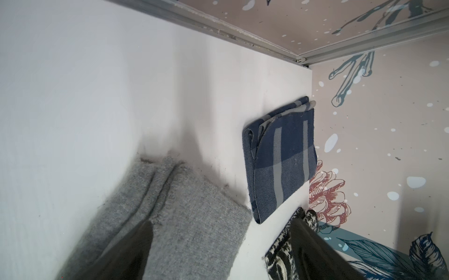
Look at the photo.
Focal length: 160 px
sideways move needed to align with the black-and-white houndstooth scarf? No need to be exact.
Right 0.14 m
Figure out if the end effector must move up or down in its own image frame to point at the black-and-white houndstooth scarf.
Down
